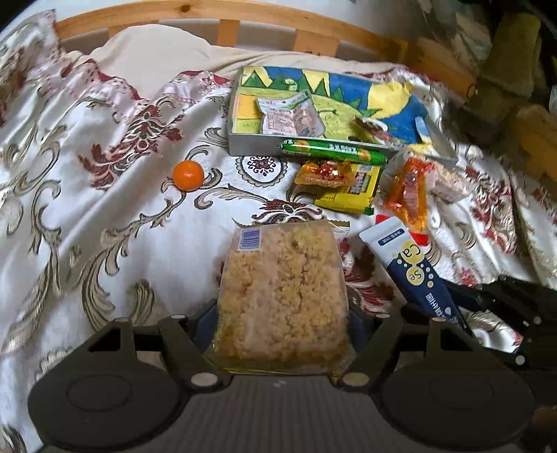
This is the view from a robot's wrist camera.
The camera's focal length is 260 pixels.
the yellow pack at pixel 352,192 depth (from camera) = 25.3 centimeters.
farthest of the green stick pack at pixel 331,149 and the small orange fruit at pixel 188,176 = The green stick pack.
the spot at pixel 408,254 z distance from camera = 20.1 centimeters.
